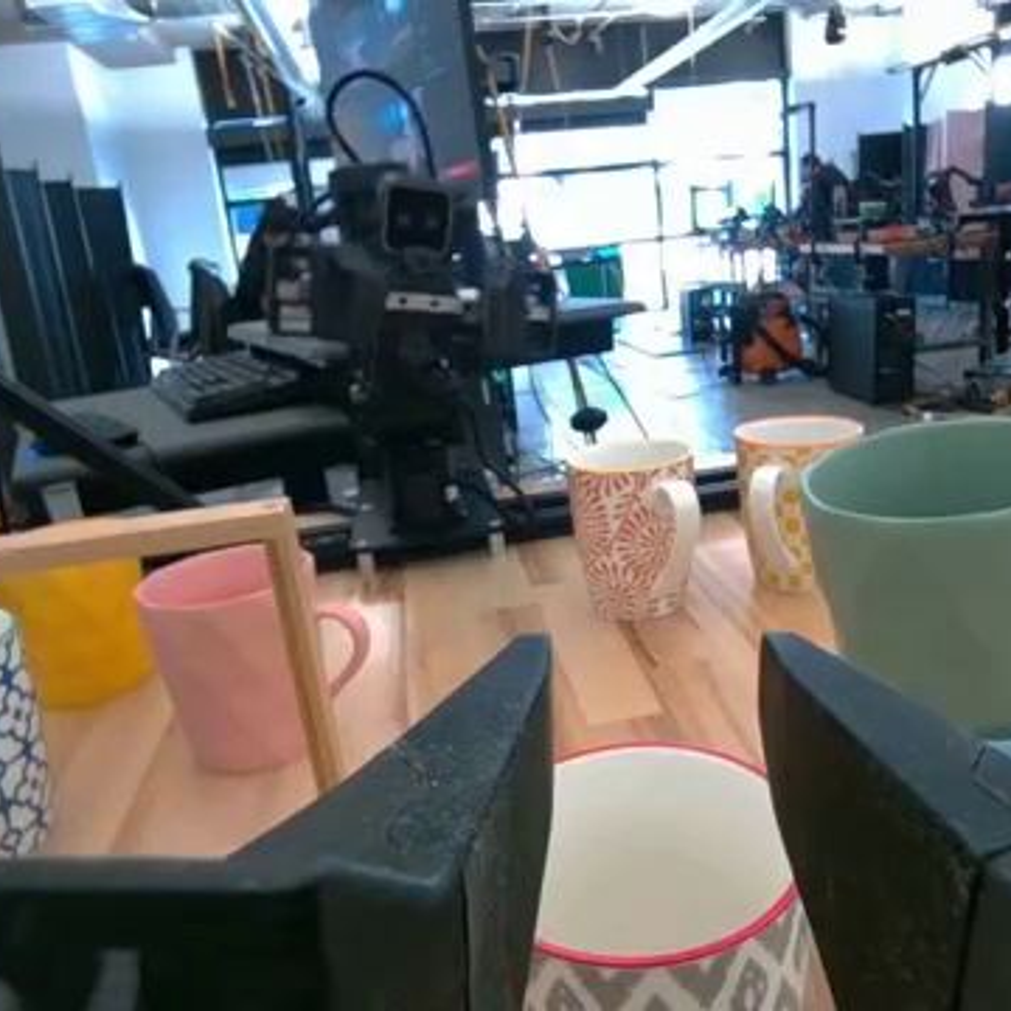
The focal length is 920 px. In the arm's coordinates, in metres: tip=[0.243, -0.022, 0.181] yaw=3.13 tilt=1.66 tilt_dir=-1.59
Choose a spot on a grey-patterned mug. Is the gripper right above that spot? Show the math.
Grey-patterned mug: pixel (655, 900)
Going straight down, the gripper lands: below the picture
Offset right in the picture ≈ -0.002 m
Offset up in the picture ≈ 0.074 m
Picture right, in the arm's axes = (cos(yaw), sin(yaw)) = (cos(3.13), sin(3.13)) = (-1.000, 0.012)
Picture up, in the arm's axes = (-sin(yaw), cos(yaw)) = (-0.012, -1.000)
Move = offset right * picture right + offset up * picture up = -0.002 * (-1.000, 0.012) + 0.074 * (-0.012, -1.000) = (0.001, -0.074) m
New position = tip + move = (0.243, -0.022) + (0.001, -0.074) = (0.244, -0.096) m
Distance to move = sqrt(0.001^2 + (-0.074)^2) = 0.074 m
Lined up (within 0.02 m)? 0.074 >= 0.02, so no
